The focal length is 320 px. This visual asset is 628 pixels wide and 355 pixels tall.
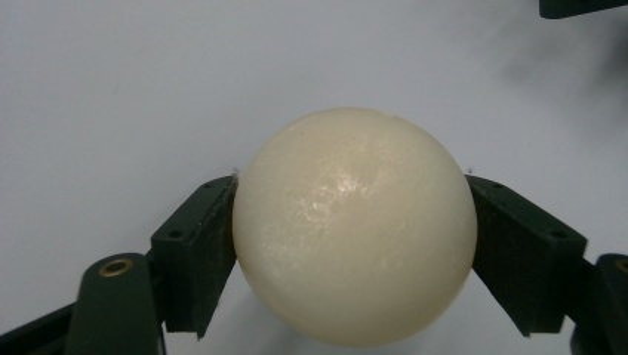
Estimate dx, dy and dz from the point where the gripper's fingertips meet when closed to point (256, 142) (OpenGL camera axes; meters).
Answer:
(-0.042, 0.027, -0.070)

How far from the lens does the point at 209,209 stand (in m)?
0.078

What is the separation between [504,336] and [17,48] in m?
0.333

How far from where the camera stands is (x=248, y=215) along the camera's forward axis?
0.259ft

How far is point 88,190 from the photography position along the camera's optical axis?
16.8 centimetres

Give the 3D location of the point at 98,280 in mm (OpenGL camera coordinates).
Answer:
(-41, -19, -60)

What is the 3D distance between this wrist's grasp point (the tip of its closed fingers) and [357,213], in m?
0.041

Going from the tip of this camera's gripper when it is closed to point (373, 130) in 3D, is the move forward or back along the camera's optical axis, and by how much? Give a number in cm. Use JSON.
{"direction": "back", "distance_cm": 3.2}

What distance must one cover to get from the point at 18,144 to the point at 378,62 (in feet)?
0.726

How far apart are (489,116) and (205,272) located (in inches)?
7.47

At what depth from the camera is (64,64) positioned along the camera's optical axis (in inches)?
8.28

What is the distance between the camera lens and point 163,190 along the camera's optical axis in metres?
0.169

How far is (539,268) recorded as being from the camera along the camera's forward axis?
6.7cm

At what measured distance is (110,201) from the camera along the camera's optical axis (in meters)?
0.165

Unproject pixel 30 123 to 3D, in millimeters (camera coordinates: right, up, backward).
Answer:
(-167, 32, -188)

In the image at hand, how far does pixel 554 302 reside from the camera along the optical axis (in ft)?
0.222

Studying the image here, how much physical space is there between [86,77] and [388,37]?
8.01 inches

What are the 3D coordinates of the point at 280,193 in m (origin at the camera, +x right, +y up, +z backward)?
(-0.008, -0.004, -0.077)

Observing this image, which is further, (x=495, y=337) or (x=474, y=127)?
(x=474, y=127)

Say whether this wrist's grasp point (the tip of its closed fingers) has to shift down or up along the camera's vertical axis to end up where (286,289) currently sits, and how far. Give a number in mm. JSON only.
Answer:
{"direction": "down", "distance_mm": 17}

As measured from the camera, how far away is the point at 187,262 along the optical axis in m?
0.066

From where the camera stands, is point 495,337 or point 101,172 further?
point 101,172

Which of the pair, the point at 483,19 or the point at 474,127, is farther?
the point at 483,19

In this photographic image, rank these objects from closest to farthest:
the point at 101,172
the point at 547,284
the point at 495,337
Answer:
the point at 547,284
the point at 495,337
the point at 101,172

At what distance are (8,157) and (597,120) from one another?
13.56 inches

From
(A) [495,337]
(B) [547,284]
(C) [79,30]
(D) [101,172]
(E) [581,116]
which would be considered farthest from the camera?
(C) [79,30]

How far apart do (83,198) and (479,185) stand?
0.600 ft
